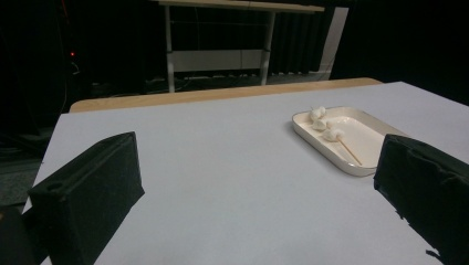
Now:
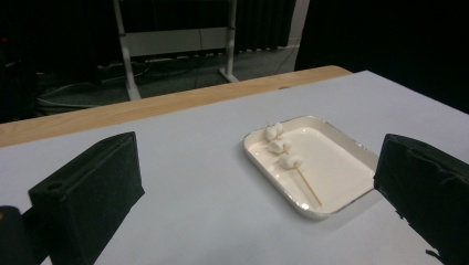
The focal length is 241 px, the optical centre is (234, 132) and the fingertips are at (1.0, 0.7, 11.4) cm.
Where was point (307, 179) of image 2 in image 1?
[349, 149]
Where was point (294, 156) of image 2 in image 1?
[337, 129]
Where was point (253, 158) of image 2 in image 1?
[302, 130]
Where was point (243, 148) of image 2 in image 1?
[292, 125]
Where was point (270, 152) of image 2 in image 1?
[315, 130]
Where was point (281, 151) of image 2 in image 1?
[324, 128]
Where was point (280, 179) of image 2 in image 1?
[325, 147]
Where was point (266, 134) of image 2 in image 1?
[311, 115]
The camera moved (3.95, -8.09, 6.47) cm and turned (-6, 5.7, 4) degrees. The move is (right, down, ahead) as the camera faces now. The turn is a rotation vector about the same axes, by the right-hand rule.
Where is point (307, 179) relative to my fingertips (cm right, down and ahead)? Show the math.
Same point in image 1: (349, 149)
Lens distortion: small
Without the rotation = (349, 149) rotated by (6, -5.7, -4) degrees = (321, 117)
Disparity in y = 117 - 179 = -62 px
Pixels from centre = 117 - 132 = -15 px
Depth = (focal length * move down - pixels from centre * move ahead) / disparity = (241 * (-8.09) - (-15) * 6.47) / (-62) = (-1949.69 - (-97.05)) / (-62) = -1852.64 / (-62) = 29.9 cm
Right of the camera = (x - centre x) * depth / focal length = (307 - 234) * 29.9 / 241 = 9.1 cm
Down from the camera = (y - centre y) * depth / focal length = (179 - 132) * 29.9 / 241 = 5.8 cm
Offset = (right, down, depth) - fingertips = (9.1, 5.8, 29.9) - (1.0, 0.7, 11.4) = (8.1, 5.1, 18.5) cm
Between the fingers? no
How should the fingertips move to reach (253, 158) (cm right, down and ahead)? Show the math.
Same point in image 1: (302, 130)
Lens distortion: small
Without the rotation = (302, 130) rotated by (6, -5.7, -4) degrees = (276, 101)
Disparity in y = 101 - 158 = -57 px
Pixels from centre = 101 - 132 = -31 px
Depth = (focal length * move down - pixels from centre * move ahead) / disparity = (241 * (-8.09) - (-31) * 6.47) / (-57) = (-1949.69 - (-200.57)) / (-57) = -1749.12 / (-57) = 30.7 cm
Right of the camera = (x - centre x) * depth / focal length = (253 - 234) * 30.7 / 241 = 2.4 cm
Down from the camera = (y - centre y) * depth / focal length = (158 - 132) * 30.7 / 241 = 3.3 cm
Offset = (right, down, depth) - fingertips = (2.4, 3.3, 30.7) - (1.0, 0.7, 11.4) = (1.4, 2.6, 19.3) cm
Between the fingers? no
